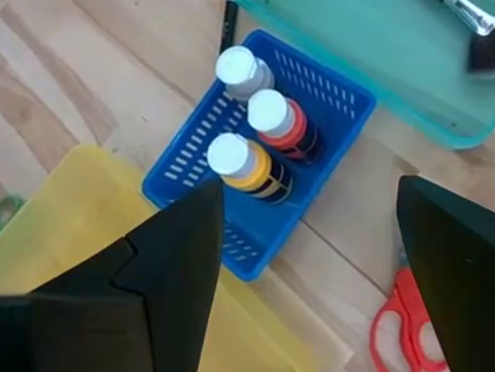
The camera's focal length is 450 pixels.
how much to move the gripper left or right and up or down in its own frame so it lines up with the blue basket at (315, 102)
It's 2.0 centimetres to the right and 5.7 centimetres down.
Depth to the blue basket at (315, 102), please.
I'd estimate 37.4 centimetres.
